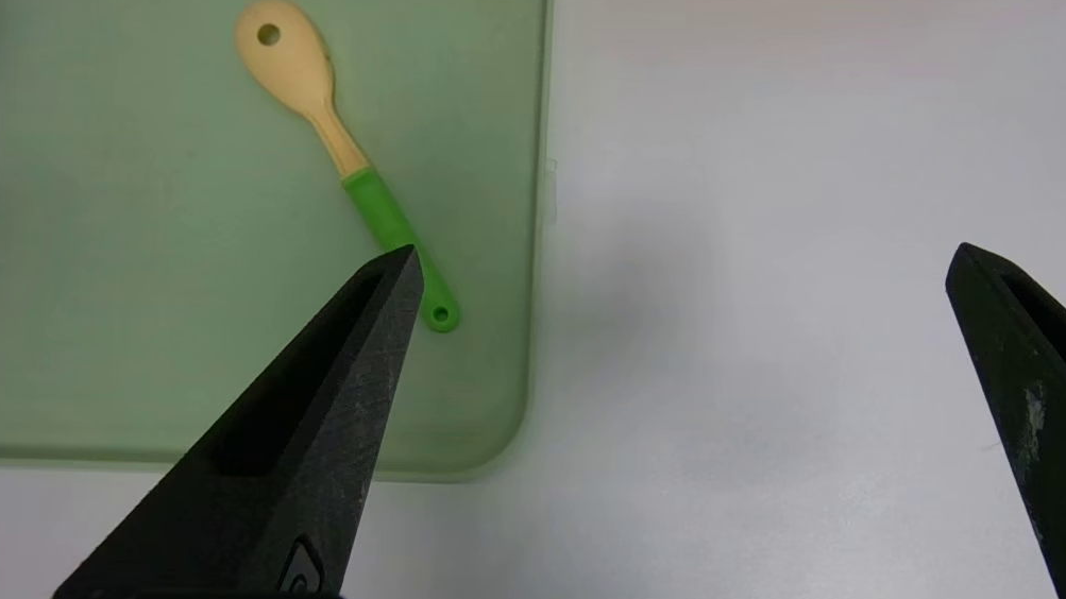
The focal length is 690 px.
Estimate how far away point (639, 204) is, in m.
0.31
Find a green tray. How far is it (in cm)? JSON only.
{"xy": [152, 232], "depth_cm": 31.0}
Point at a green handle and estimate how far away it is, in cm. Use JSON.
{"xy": [365, 184], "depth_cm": 29.7}
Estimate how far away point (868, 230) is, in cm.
30.4
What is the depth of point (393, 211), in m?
0.30
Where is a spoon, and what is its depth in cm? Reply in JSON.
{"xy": [280, 46], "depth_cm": 30.1}
